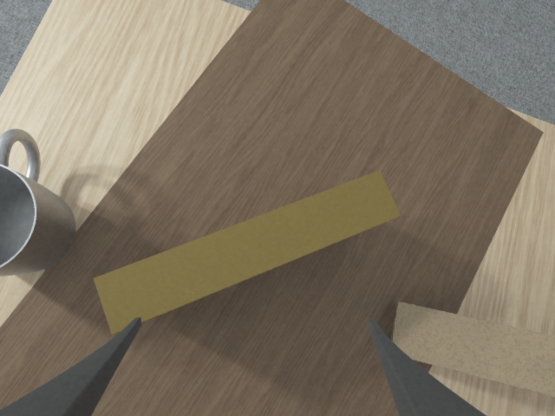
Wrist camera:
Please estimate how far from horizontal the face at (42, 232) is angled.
90°

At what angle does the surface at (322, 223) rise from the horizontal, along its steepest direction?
0°

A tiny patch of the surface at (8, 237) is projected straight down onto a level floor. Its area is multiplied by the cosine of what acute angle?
0°

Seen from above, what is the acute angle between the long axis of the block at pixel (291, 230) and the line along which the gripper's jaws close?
23°

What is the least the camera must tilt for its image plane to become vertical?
77°

